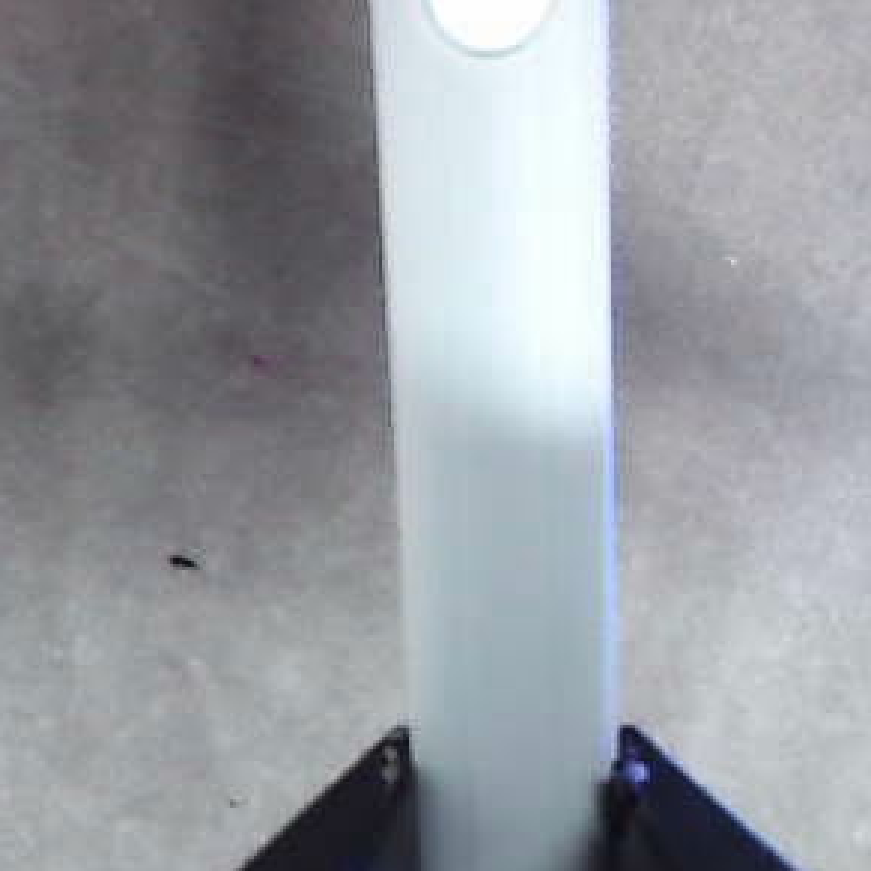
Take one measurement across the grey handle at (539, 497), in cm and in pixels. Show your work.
Physical span ≈ 1.8 cm
Endpoints: (398, 499), (616, 496)
Span in the image = √((616 - 398)² + (499 - 496)²) = 218 px
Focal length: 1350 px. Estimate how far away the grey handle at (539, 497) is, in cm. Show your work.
Distance from the camera = focal length · physical span / span in the image = 1350 · 1.8 / 218 = 11.1 cm
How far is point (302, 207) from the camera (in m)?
0.24
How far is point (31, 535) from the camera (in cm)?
26.9
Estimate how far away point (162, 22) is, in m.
0.24
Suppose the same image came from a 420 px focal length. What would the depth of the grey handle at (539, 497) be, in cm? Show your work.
Distance from the camera = focal length · physical span / span in the image = 420 · 1.8 / 218 = 3.5 cm
